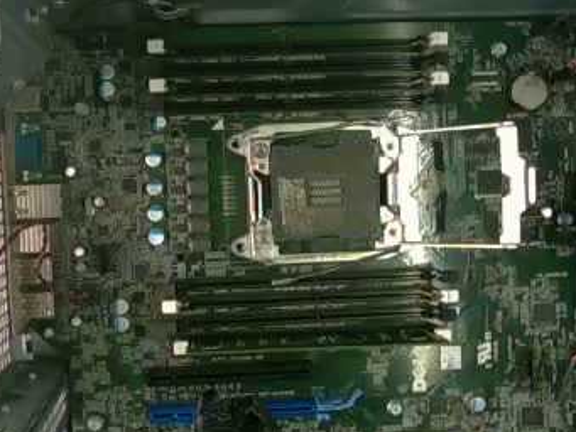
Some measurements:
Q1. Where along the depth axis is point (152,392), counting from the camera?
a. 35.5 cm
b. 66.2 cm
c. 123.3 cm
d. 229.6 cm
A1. a

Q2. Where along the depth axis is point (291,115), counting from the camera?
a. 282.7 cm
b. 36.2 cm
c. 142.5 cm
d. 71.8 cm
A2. b

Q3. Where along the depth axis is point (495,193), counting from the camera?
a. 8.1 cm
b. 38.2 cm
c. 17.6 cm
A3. b

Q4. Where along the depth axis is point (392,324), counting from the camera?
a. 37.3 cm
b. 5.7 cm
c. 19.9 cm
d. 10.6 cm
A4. a

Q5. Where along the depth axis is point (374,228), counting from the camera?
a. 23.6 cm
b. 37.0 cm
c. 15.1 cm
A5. b

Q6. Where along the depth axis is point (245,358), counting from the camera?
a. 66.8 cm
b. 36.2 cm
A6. b

